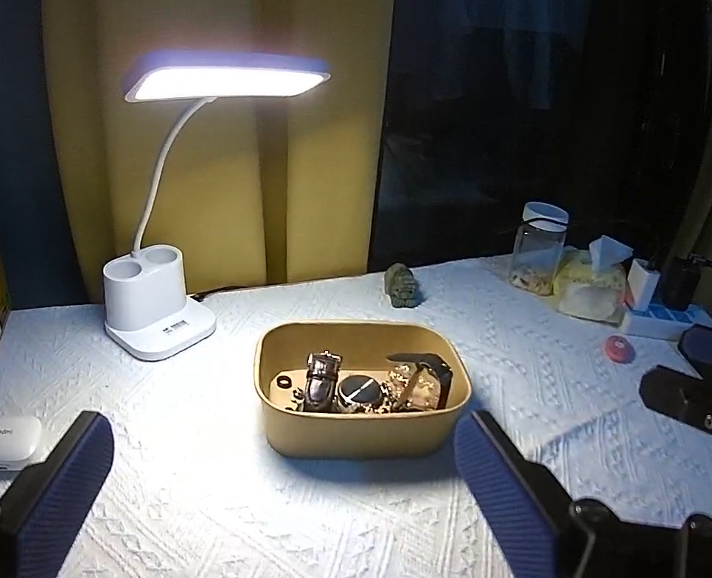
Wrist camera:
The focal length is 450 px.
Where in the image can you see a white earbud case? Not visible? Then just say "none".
8,442
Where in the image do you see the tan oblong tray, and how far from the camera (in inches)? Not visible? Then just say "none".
354,442, 12.4 inches
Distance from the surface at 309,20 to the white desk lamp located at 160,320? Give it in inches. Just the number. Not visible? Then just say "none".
13.8
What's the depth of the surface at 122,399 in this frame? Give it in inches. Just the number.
13.7
